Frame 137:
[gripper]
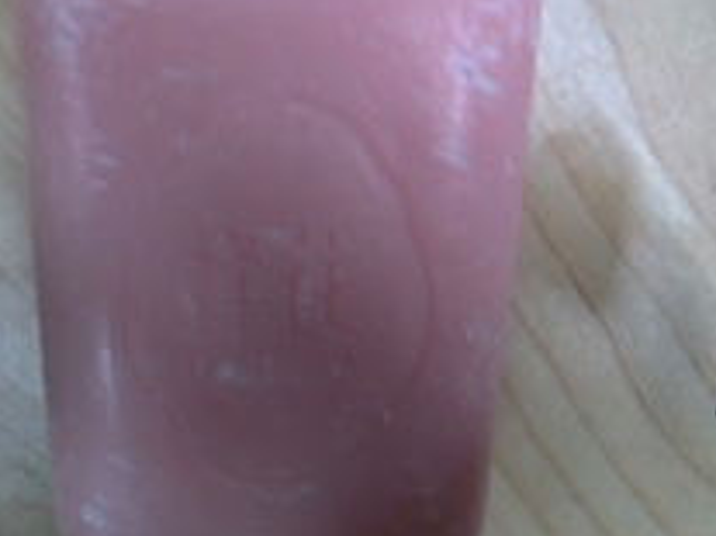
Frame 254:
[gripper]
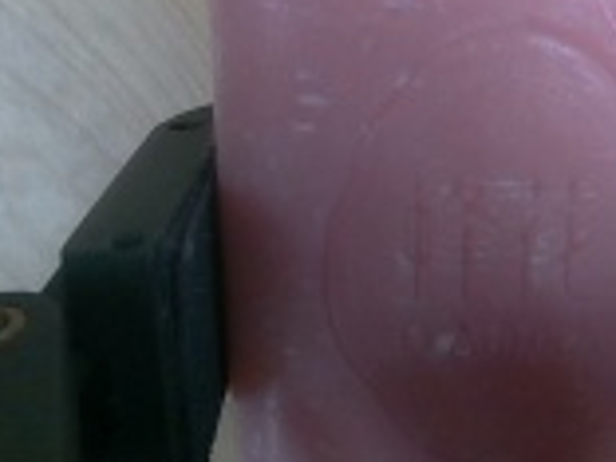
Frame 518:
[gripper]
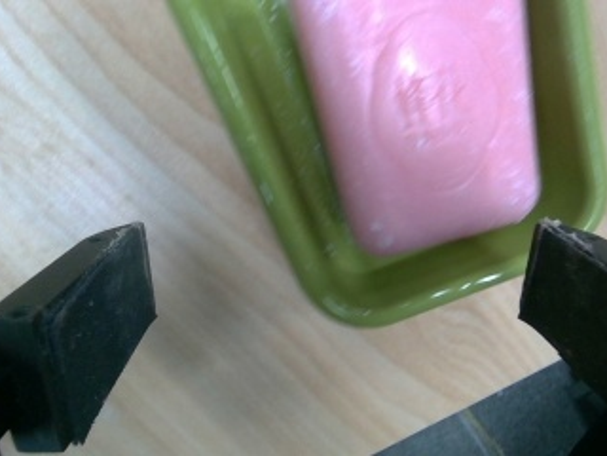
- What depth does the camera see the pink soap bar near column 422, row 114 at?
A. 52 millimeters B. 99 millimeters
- B.
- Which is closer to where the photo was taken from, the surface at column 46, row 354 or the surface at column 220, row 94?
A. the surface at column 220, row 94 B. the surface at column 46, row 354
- B.
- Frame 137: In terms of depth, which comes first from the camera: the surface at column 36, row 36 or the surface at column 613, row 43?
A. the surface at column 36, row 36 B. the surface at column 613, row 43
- A.
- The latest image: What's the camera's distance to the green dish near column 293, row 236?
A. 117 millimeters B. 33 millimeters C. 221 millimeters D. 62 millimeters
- A.
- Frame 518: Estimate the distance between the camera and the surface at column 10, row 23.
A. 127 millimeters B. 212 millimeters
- A.
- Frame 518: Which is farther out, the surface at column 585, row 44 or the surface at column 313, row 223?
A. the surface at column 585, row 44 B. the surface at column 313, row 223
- B.
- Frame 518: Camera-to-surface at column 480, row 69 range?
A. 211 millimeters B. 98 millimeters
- B.
